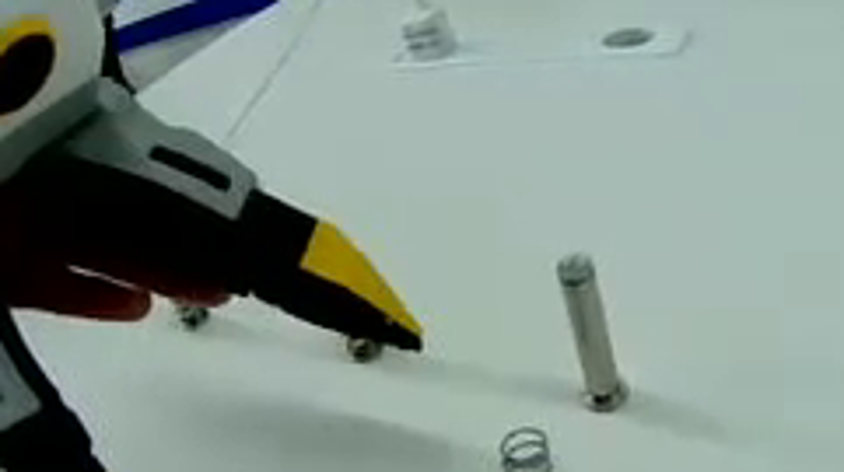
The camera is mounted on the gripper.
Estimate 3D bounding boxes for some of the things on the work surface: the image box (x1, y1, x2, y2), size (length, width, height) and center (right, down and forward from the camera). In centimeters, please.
- small metal part: [557, 255, 630, 413], [1.2, 0.8, 5.7], [5.6, 3.3, 23.3] cm

